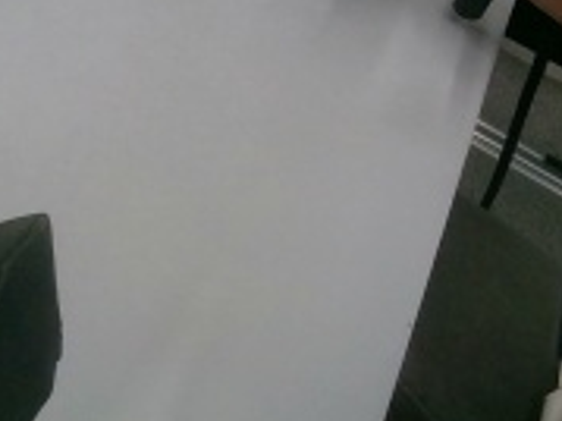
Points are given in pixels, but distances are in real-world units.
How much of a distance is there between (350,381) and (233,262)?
0.261 ft

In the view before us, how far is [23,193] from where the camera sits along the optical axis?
309mm

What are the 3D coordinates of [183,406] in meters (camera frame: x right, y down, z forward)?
(-0.042, 0.084, 0.288)

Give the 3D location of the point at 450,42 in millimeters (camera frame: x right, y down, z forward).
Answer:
(121, -121, 498)

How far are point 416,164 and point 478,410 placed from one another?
0.226 metres

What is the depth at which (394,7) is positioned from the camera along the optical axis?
0.494 m

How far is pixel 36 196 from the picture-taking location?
1.019 feet

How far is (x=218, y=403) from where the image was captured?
0.295 meters

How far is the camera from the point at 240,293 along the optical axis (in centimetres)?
32.8

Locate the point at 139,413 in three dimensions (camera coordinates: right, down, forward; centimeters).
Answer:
(-5.9, 8.4, 28.0)

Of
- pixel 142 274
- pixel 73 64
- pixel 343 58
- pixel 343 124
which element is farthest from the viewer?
pixel 343 58

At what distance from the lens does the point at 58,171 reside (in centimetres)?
32.2

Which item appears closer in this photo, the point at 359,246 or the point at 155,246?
the point at 155,246

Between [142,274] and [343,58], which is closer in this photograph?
[142,274]

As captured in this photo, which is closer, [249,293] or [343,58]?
[249,293]

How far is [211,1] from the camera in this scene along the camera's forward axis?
42.4 centimetres

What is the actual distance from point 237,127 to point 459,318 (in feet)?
0.882

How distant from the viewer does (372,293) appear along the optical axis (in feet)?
1.175

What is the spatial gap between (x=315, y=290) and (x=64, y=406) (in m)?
0.135

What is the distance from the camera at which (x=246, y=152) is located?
37.4 cm

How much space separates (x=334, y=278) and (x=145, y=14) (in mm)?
189

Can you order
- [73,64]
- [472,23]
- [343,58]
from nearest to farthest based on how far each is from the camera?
[73,64] < [343,58] < [472,23]

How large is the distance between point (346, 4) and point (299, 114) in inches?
4.58
